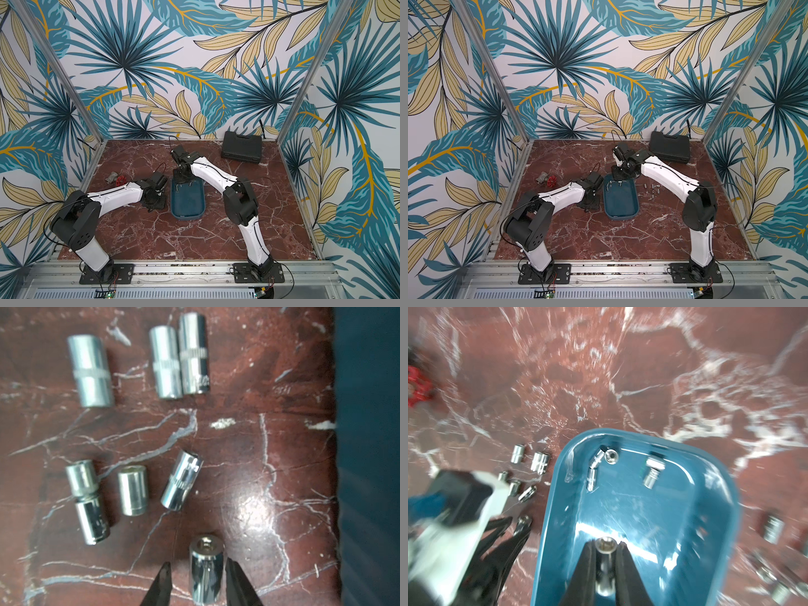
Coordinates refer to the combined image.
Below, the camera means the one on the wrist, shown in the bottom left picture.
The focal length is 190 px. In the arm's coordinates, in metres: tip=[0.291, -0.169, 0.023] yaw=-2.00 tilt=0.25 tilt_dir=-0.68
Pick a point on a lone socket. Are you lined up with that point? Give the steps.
Lone socket: at (207, 575)
Where the gripper would land: (200, 569)
Gap right in the image ≈ 0.003 m
Gap up in the image ≈ 0.003 m
Image right, in the arm's axes = (cos(yaw), sin(yaw)) = (cos(-2.00), sin(-2.00)) = (-0.416, -0.909)
Image up, in the arm's axes = (-sin(yaw), cos(yaw)) = (0.909, -0.416)
Move = gap right · image right + gap up · image up = 0.003 · (-0.416, -0.909) + 0.003 · (0.909, -0.416) = (0.001, -0.004) m
Target = tip + move = (0.291, -0.169) + (0.001, -0.004) = (0.292, -0.173) m
Distance to move = √(0.001² + (-0.004)²) = 0.004 m
Lined up (within 0.02 m)? 0.004 < 0.02, so yes
